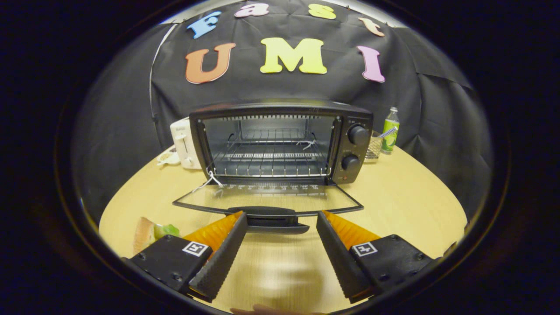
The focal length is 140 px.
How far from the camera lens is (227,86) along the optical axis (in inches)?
23.81

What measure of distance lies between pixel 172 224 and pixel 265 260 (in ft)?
0.64

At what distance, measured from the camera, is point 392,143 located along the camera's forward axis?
43.6cm

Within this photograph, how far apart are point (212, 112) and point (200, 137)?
0.06 metres

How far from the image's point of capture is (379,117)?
26.46 inches

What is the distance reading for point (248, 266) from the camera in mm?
144

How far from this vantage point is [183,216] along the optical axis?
8.53 inches

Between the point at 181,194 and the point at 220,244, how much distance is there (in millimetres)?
282

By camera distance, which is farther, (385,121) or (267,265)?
(385,121)

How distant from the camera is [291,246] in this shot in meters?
0.18

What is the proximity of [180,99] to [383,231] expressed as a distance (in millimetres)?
1044

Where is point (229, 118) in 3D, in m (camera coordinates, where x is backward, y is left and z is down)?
(-0.223, 0.092, -0.088)

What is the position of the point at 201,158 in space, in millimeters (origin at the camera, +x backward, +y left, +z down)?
(-259, 166, -13)

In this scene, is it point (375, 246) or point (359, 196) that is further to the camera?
point (359, 196)

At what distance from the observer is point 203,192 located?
0.29 m

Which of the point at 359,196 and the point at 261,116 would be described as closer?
the point at 261,116

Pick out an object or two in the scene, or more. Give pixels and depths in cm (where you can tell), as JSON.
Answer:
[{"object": "table", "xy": [407, 197]}, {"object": "small wire basket", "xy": [374, 149]}, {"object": "string", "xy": [211, 174]}, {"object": "control knobs", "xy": [358, 134], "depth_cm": 22.1}]

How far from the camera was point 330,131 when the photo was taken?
24.7 cm
